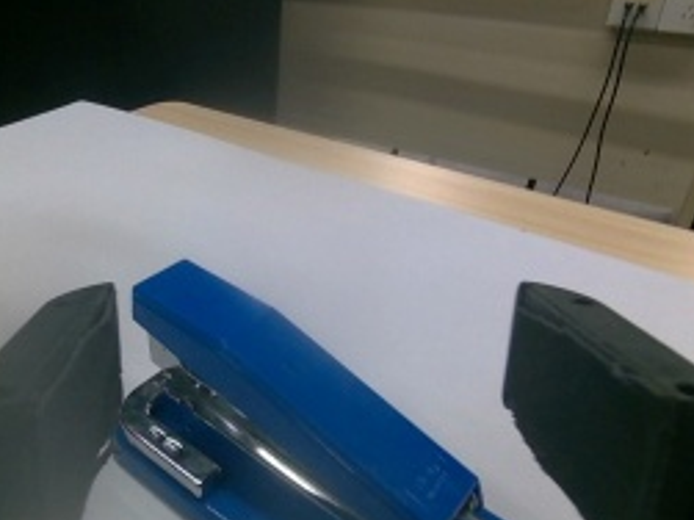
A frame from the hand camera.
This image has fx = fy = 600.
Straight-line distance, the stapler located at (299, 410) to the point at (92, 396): 0.076 metres.
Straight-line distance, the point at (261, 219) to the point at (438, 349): 0.136 metres.
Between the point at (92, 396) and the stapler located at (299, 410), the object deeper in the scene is the stapler located at (299, 410).
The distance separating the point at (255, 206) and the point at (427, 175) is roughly 0.152 metres.
